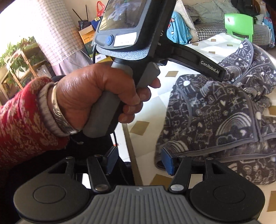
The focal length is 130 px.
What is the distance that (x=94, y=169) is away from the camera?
0.241 ft

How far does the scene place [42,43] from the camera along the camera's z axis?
2.383 feet

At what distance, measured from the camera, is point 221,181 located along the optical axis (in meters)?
0.053

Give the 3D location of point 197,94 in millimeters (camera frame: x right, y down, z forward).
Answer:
(117, -51, 235)

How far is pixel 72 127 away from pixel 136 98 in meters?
0.078

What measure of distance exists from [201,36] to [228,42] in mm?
213

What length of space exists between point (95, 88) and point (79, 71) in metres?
0.026

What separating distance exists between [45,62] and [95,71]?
1.326 m

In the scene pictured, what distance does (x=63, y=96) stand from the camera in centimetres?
11.3

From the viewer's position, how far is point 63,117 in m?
0.117

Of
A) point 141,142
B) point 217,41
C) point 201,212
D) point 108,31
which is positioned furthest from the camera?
point 217,41

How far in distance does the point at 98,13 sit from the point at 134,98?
3.604ft

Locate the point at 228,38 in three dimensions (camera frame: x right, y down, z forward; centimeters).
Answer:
(68.5, -62.0, 64.7)

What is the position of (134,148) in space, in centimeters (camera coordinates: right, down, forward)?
(-0.9, 7.0, 30.4)

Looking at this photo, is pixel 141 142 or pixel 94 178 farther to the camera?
pixel 141 142

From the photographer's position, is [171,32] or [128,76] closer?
[128,76]

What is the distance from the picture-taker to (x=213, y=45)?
65.2cm

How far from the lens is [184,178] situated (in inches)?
2.55

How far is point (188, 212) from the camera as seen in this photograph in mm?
39

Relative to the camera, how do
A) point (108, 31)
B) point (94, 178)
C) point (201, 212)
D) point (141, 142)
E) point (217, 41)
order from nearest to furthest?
point (201, 212) < point (94, 178) < point (108, 31) < point (141, 142) < point (217, 41)

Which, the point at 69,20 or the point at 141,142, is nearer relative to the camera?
the point at 141,142

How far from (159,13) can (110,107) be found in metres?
0.104

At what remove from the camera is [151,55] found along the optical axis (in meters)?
0.090
